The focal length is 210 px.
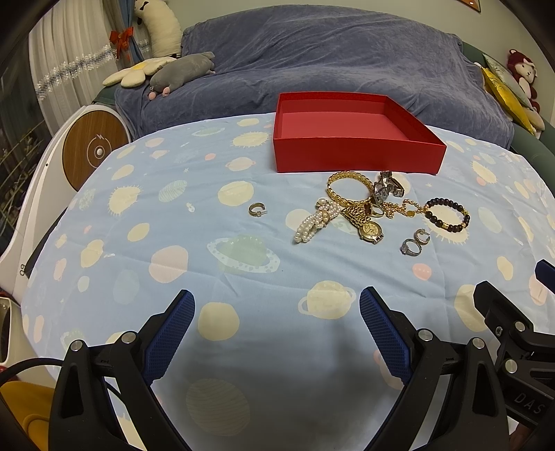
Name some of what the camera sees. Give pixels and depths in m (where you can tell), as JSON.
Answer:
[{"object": "lone hoop earring", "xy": [257, 210]}, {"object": "table", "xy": [156, 243], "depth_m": 0.214}, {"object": "red box", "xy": [357, 135]}]

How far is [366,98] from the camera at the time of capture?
370mm

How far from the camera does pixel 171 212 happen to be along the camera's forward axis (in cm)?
24.4

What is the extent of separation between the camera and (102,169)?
352mm

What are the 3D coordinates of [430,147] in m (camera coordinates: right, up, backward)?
(0.200, 0.114, -0.215)

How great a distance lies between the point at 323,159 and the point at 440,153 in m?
0.172

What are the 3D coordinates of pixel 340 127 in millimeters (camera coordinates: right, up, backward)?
(113, 195, -353)

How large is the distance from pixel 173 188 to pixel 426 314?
334 millimetres

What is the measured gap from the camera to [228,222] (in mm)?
223

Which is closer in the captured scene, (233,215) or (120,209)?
(233,215)

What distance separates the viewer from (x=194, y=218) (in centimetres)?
23.3

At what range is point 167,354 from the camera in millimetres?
73

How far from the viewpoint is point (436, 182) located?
0.238 m

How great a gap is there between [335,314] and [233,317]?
0.078m

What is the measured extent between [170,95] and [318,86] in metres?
0.743

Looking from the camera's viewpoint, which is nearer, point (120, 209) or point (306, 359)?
point (306, 359)

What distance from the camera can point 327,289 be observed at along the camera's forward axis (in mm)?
164
